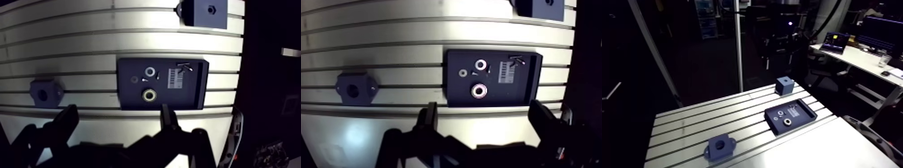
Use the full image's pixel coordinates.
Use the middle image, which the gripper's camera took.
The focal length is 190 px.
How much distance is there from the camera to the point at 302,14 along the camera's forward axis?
0.353 metres

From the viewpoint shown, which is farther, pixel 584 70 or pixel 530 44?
pixel 584 70

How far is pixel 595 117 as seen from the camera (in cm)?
164.9

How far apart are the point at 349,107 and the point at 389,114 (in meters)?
0.114

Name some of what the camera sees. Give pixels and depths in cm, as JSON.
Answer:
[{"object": "small washer", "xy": [462, 74], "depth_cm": 41.5}, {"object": "dark tray", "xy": [524, 85], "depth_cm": 43.2}, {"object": "blue housing", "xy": [353, 89], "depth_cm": 41.6}, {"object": "bearing", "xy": [479, 91], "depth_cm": 43.1}]

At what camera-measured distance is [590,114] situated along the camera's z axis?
162.6 cm

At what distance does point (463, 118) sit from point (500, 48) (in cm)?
18.6

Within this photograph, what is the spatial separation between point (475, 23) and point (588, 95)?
176.8 cm

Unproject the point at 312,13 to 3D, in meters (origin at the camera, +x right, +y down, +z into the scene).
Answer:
(-0.340, -0.173, 0.352)

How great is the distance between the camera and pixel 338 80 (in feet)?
1.291

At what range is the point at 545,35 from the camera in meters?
0.394

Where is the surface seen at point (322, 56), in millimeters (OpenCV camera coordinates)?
(-321, -68, 392)

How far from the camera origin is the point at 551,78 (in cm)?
43.5

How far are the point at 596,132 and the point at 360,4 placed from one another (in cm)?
249.0

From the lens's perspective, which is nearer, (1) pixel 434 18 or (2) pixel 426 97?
(1) pixel 434 18

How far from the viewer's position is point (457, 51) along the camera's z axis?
381 millimetres

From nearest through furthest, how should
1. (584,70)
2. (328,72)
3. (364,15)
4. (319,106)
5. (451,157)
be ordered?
(451,157) → (364,15) → (328,72) → (319,106) → (584,70)

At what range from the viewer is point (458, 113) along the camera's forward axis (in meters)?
0.462
